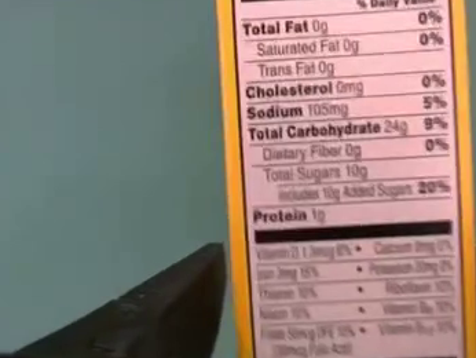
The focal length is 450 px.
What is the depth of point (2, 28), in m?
0.159
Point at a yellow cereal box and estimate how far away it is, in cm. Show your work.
Position in the image: (345, 168)
Endpoints: (227, 178), (470, 166)
Size in the image = sqrt((470 - 227)^2 + (178 - 166)^2) = 243 px
True size ≈ 4.6 cm
Depth = focal length * true size / size in the image = 450 * 4.6 / 243 = 8.5 cm
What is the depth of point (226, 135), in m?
0.086
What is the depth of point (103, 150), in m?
0.158
